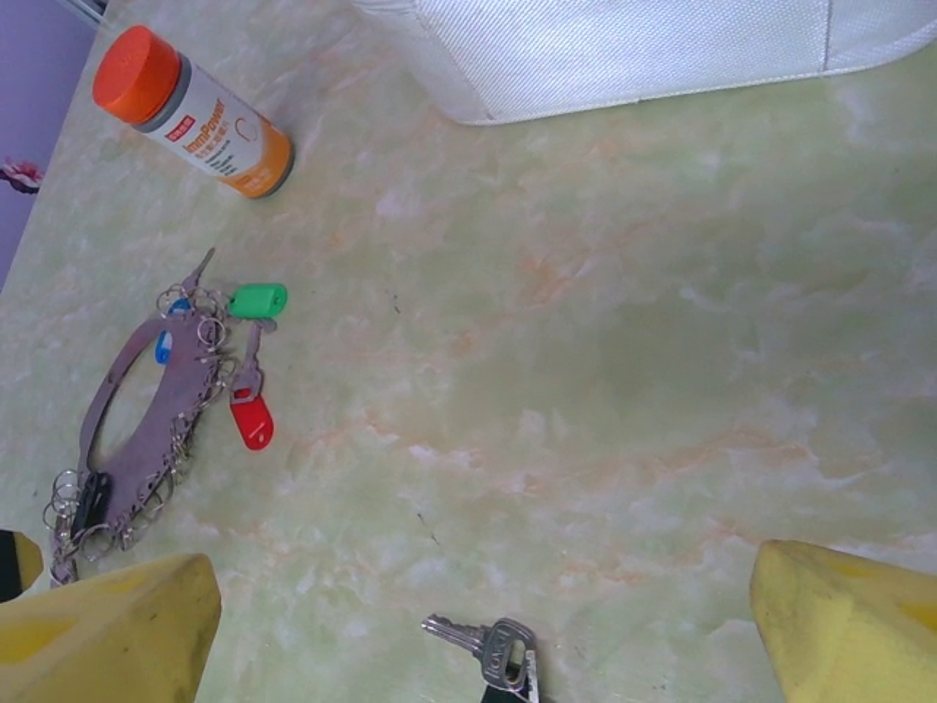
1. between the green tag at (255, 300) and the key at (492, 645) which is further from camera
The green tag.
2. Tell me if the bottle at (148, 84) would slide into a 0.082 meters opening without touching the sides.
Yes.
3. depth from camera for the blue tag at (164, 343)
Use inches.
About 15.9 inches.
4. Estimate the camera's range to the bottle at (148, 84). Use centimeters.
About 30.6 centimeters.
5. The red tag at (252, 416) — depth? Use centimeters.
About 34.3 centimeters.
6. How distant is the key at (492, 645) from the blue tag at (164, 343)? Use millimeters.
About 311 millimeters.
